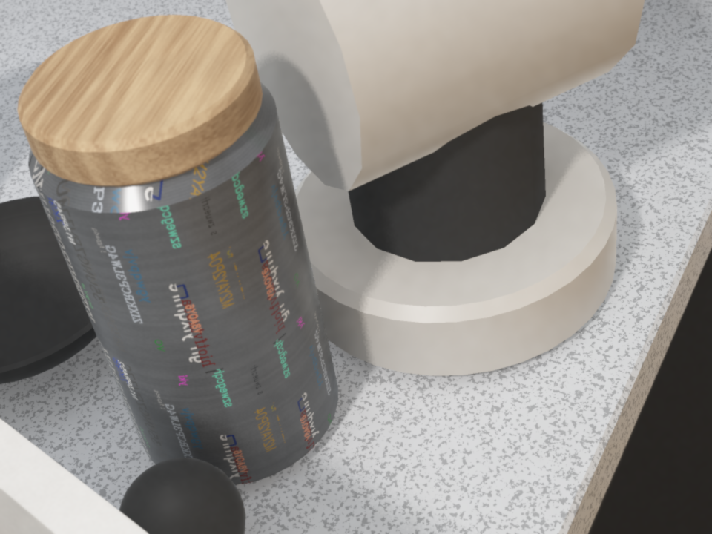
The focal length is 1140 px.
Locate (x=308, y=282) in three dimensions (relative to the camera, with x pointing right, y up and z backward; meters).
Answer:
(-0.015, -0.005, -0.362)

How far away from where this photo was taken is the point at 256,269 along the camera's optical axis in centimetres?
33.1

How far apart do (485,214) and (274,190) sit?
0.098 m

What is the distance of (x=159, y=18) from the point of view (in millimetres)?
339

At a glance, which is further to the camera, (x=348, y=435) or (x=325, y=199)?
(x=325, y=199)

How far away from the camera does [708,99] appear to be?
0.517m

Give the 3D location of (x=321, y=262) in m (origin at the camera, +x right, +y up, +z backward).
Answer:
(-0.013, 0.001, -0.417)

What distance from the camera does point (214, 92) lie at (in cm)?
30.4

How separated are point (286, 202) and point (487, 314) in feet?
0.300

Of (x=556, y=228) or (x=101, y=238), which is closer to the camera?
(x=101, y=238)

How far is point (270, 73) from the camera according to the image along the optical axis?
1.271ft

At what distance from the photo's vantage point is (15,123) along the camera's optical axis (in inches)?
22.96

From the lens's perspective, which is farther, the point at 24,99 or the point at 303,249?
the point at 303,249

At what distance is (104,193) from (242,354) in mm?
70

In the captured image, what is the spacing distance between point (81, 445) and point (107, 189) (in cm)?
14.2

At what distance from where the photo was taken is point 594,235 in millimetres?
407

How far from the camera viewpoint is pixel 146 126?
0.297 metres
